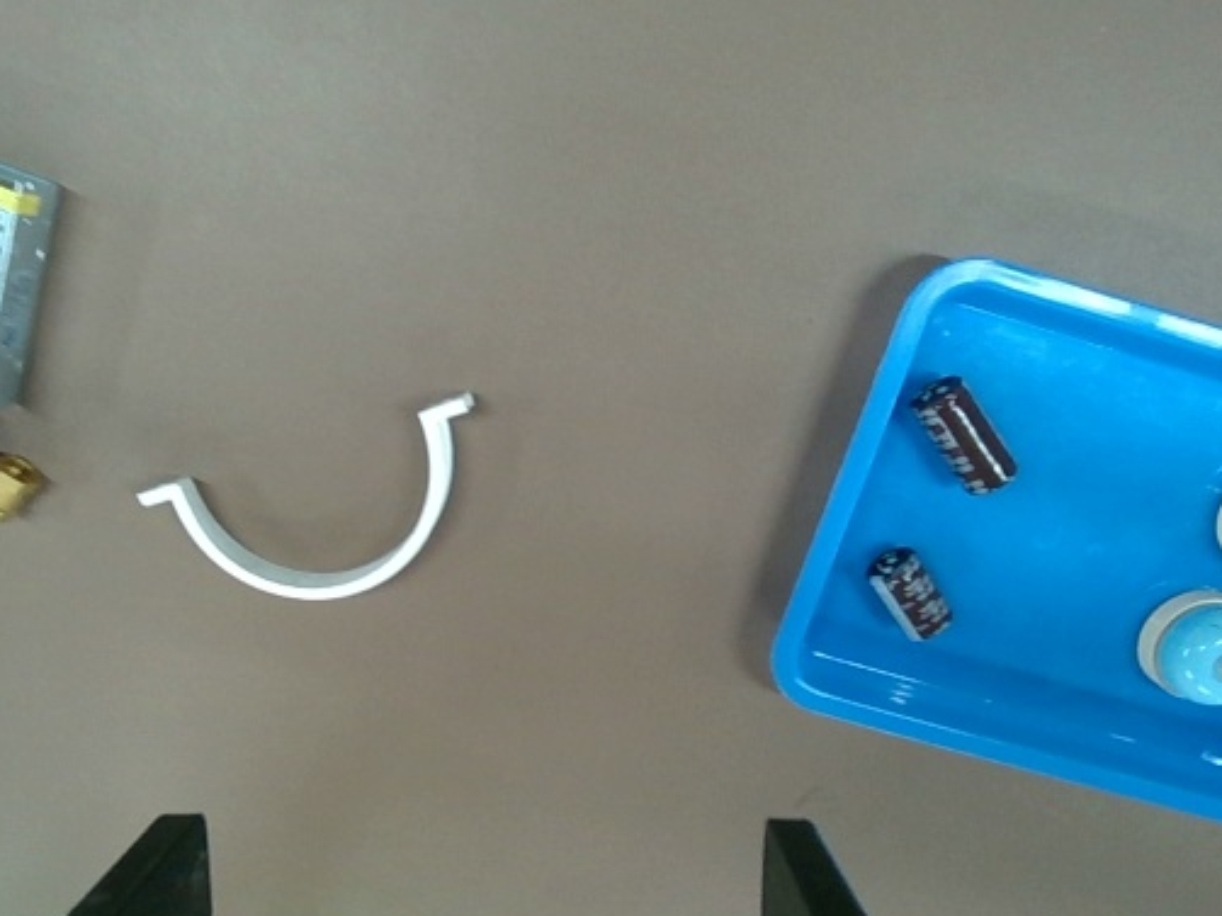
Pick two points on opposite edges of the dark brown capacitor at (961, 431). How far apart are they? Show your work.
Real size: about 6.7 cm
Edges: (930, 384), (999, 487)
Size in pixels = sqrt((999 - 930)^2 + (487 - 384)^2) = 124 px
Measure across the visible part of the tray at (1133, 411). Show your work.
Real size: about 26.3 cm
Edges: (1028, 768), (1161, 311)
Size in pixels = sqrt((1161 - 1028)^2 + (768 - 311)^2) = 476 px
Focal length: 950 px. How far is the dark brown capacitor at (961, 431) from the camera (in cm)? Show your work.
Depth = focal length * real size / size in pixels = 950 * 6.7 / 124 = 51.3 cm
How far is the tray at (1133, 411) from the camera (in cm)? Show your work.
Depth = focal length * real size / size in pixels = 950 * 26.3 / 476 = 52.5 cm
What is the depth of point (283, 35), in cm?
48.3
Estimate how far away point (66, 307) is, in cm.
52.9
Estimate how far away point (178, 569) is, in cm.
57.2
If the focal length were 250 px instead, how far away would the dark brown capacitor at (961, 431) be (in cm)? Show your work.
Depth = focal length * real size / size in pixels = 250 * 6.7 / 124 = 13.5 cm
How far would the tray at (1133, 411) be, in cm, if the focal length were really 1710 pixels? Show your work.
Depth = focal length * real size / size in pixels = 1710 * 26.3 / 476 = 94.5 cm
